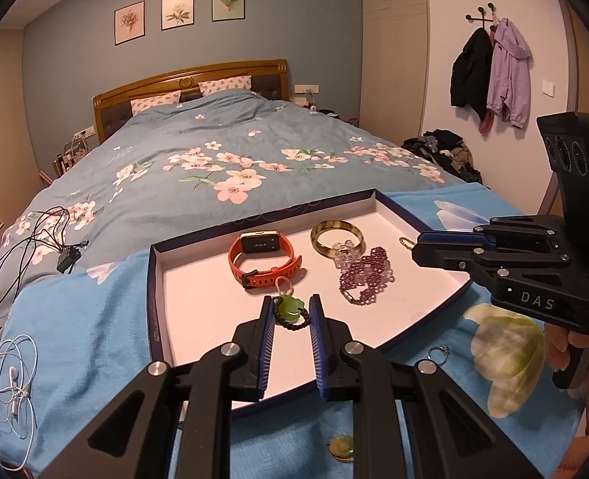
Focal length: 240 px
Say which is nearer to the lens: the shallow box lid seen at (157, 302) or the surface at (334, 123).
shallow box lid seen at (157, 302)
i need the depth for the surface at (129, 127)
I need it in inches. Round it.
51
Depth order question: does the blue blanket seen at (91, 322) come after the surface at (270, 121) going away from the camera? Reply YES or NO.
NO
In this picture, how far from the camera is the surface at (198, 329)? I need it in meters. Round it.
0.19
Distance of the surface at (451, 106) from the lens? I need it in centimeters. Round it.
132
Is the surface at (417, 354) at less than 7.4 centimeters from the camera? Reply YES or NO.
NO
